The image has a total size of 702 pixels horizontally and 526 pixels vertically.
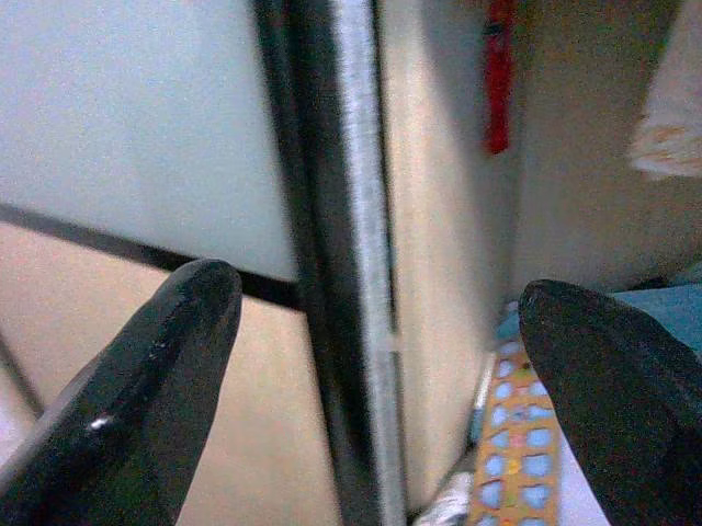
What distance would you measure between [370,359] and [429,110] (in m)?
0.203

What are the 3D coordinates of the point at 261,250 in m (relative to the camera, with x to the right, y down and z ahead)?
(-0.059, -0.009, 0.291)

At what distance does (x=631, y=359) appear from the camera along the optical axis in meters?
0.066

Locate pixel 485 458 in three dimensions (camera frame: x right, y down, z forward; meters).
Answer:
(0.168, 0.246, 0.564)

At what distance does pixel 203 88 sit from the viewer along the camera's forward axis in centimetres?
25.5

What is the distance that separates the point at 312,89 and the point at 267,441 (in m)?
0.320

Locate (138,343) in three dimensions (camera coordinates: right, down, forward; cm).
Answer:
(-3.1, 1.2, 6.5)

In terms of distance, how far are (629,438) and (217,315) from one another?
7.1 centimetres

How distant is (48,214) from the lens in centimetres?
43.5

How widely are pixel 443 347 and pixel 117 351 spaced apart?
0.448 metres

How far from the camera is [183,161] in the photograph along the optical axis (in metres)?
0.292

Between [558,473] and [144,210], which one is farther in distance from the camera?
[558,473]

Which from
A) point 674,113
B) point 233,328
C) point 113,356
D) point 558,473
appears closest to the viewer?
point 113,356

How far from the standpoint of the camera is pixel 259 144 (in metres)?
0.252

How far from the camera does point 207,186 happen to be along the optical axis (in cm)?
29.0

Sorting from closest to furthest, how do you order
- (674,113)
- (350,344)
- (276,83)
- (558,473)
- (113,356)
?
(113,356) → (276,83) → (350,344) → (674,113) → (558,473)

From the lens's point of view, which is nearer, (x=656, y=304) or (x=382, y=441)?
(x=382, y=441)

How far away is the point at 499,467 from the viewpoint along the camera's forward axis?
0.543 meters

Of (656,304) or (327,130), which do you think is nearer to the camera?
(327,130)

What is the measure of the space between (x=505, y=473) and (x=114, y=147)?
53.3cm

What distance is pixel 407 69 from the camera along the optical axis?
32.9 centimetres

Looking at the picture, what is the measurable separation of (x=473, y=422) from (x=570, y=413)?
0.594 meters

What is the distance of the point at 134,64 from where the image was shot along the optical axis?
277 millimetres
